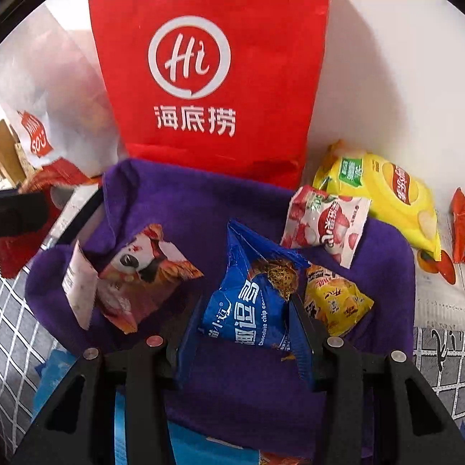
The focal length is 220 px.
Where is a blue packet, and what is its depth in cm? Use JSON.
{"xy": [248, 309], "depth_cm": 10.1}
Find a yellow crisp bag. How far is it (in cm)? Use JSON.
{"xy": [333, 299], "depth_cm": 12.9}
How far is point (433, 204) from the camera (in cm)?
21.4
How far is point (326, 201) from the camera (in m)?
0.189
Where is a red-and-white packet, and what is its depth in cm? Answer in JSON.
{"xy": [319, 218], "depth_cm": 18.6}
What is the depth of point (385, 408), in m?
0.047
